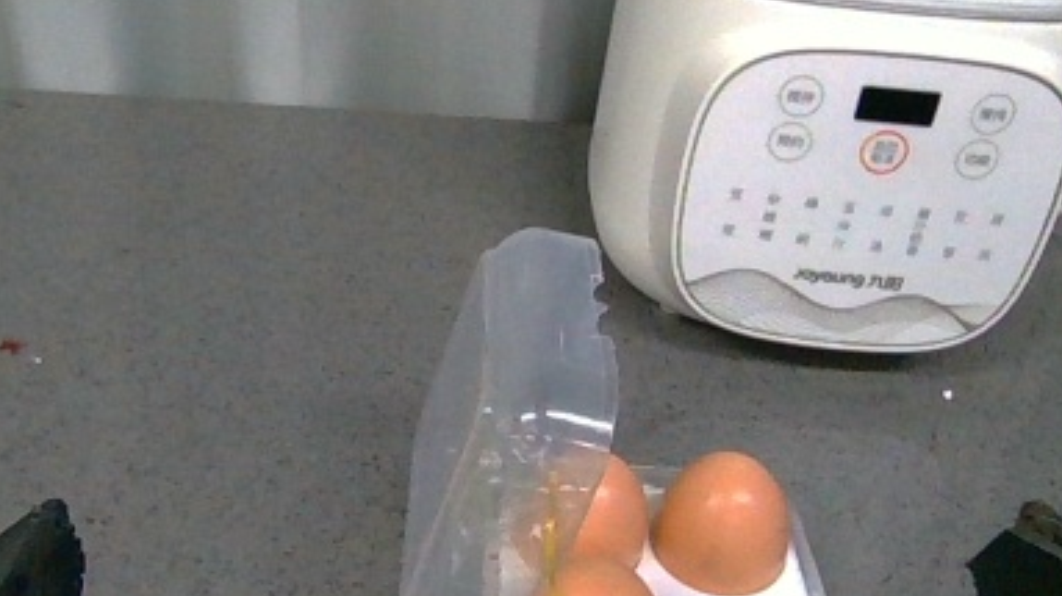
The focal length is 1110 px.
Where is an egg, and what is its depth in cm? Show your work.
Position in the image: (725, 514)
Edge pixels: (720, 453), (720, 594)
Apparent size = 594 - 453 = 141 px
Real size ≈ 4.5 cm
Distance = focal length · real size / apparent size = 1110 · 4.5 / 141 = 35.4 cm
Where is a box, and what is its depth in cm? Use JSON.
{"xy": [522, 403], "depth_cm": 24.0}
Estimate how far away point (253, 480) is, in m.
0.423
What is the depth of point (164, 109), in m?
0.743
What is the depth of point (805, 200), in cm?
45.2
